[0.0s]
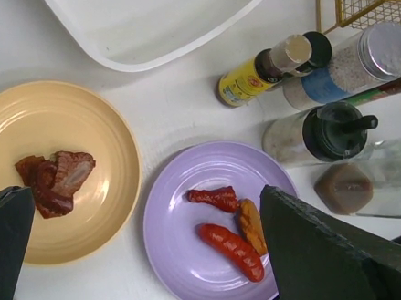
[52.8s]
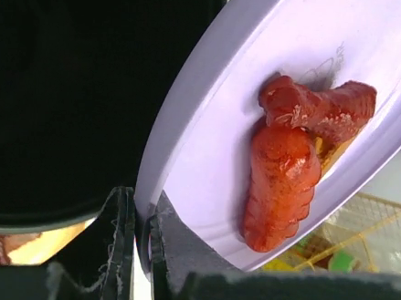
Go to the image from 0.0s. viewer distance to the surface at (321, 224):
11 centimeters
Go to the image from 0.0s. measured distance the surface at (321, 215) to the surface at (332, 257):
2 centimeters
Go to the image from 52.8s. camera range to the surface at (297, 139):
16 centimeters
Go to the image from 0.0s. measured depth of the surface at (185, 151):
46 centimeters
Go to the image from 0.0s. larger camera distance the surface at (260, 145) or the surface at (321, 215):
the surface at (260, 145)
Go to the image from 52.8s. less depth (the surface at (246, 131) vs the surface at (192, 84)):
the surface at (192, 84)
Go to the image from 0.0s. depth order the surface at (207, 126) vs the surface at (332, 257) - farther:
the surface at (207, 126)
